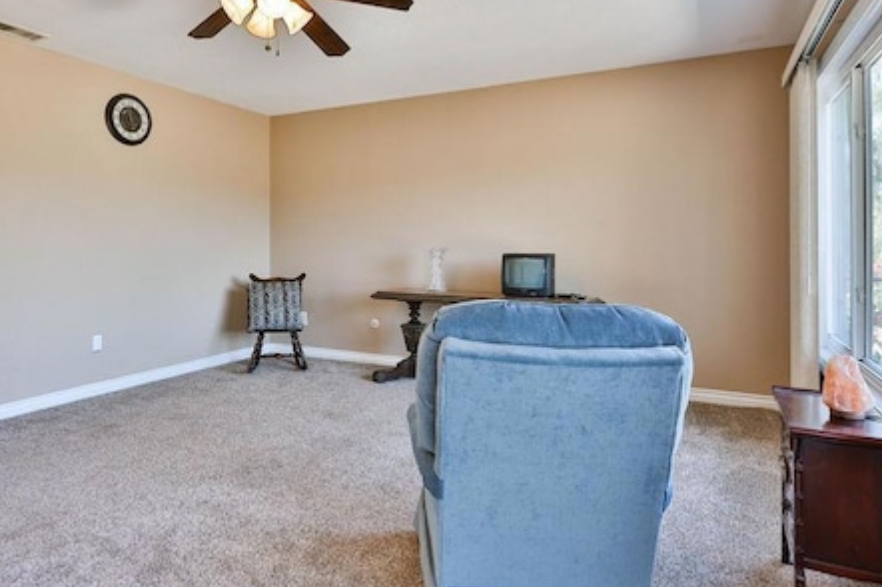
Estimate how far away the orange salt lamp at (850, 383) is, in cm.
172.4
